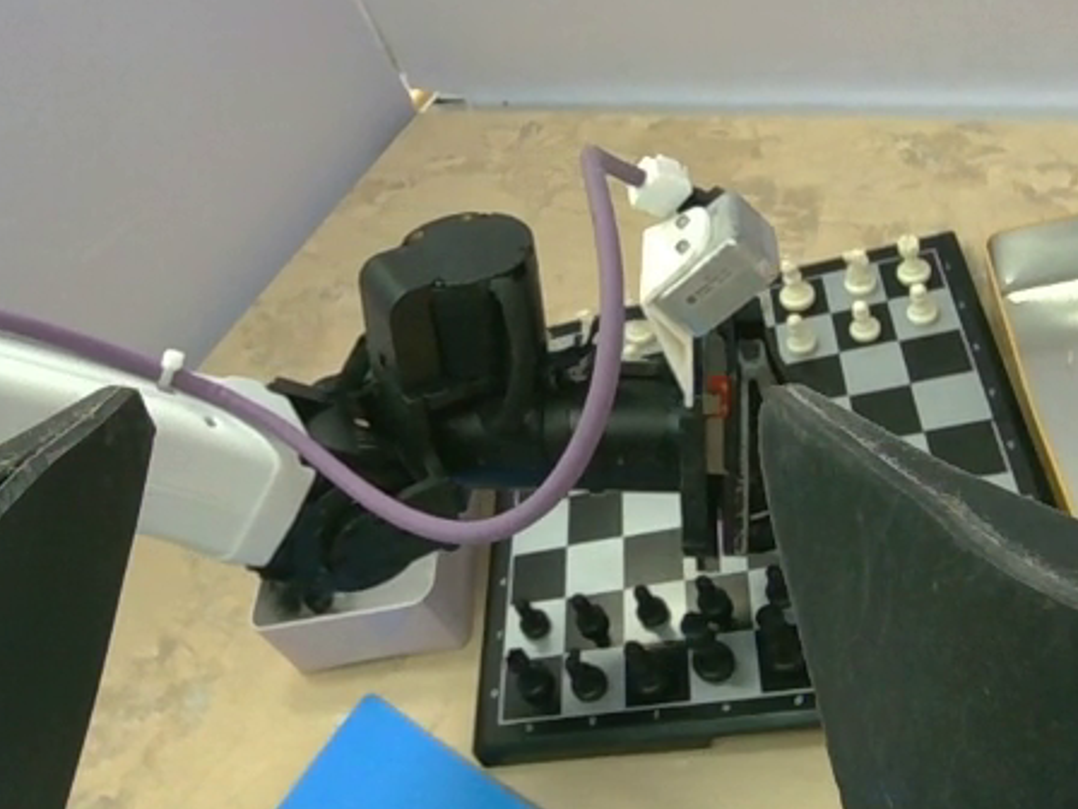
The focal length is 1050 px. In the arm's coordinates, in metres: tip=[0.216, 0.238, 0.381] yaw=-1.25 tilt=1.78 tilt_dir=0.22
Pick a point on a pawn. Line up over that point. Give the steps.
Pawn: pixel (588, 680)
Spot straight below the gripper: below the image
Error right in the image: about -0.086 m
Error up in the image: about 0.170 m
Image right, in the arm's axes = (cos(yaw), sin(yaw)) = (cos(-1.25), sin(-1.25)) = (0.315, -0.949)
Image up, in the arm's axes = (-sin(yaw), cos(yaw)) = (0.949, 0.315)
Move = error right * image right + error up * image up = -0.086 * (0.315, -0.949) + 0.170 * (0.949, 0.315) = (0.134, 0.135) m
Goal = tip + move = (0.216, 0.238) + (0.134, 0.135) = (0.350, 0.373) m
Distance to move = sqrt(0.134^2 + 0.135^2) = 0.190 m
Lined up already (within 0.02 m)? 0.190 >= 0.02, so no
